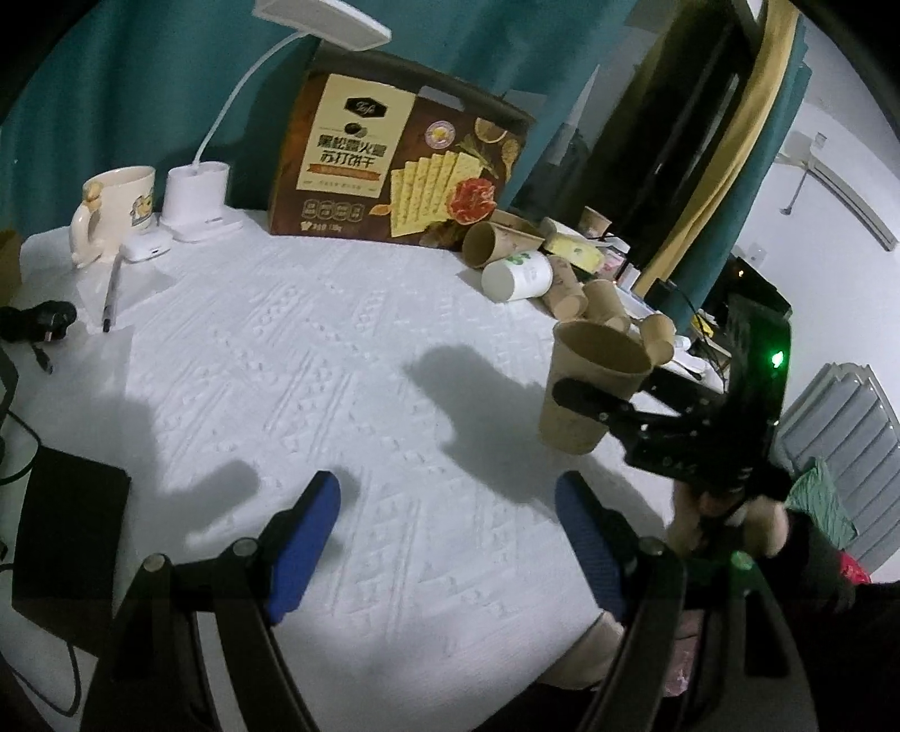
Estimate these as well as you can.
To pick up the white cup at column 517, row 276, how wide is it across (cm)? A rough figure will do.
Approx. 6 cm.
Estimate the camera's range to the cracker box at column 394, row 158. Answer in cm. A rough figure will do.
Approx. 37 cm.
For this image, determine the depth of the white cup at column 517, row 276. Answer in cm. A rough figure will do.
Approx. 42 cm.
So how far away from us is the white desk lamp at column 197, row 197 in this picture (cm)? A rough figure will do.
Approx. 29 cm.
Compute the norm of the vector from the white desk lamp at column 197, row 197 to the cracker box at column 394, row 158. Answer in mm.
Approx. 252 mm.
